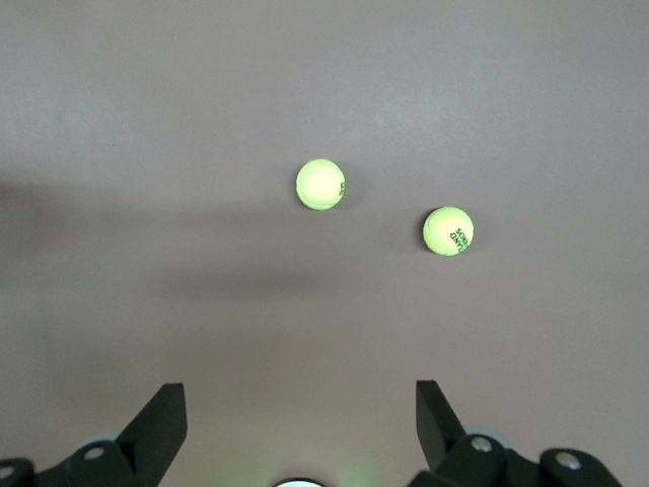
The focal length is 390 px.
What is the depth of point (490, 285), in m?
0.60
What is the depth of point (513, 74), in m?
0.53
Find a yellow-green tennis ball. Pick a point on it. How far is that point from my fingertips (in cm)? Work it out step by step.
Where the fingertips would meet: pixel (301, 388), depth ≈ 16.4 cm
Yellow-green tennis ball: pixel (449, 225), depth ≈ 52.1 cm
Ahead = object depth − fingertip depth = 52.1 − 16.4 = 35.7 cm
Right of the fingertips ≈ 17.4 cm
Down from the fingertips ≈ -8.5 cm
Straight-line distance = √(ahead² + right² + down²) = √(35.7² + 17.4² + (-8.5)²) = 40.6 cm
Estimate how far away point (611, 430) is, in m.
0.64
